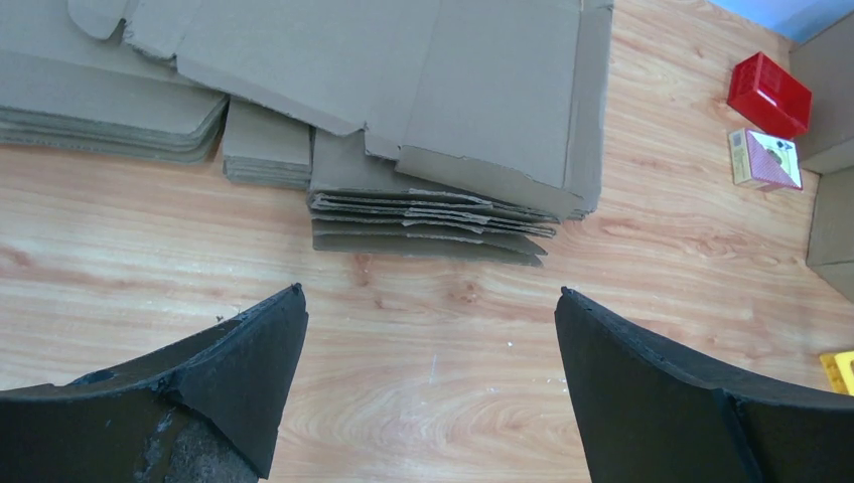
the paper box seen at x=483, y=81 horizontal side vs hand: right
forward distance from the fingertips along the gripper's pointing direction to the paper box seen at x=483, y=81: 267 millimeters
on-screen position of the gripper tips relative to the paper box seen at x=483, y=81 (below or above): below
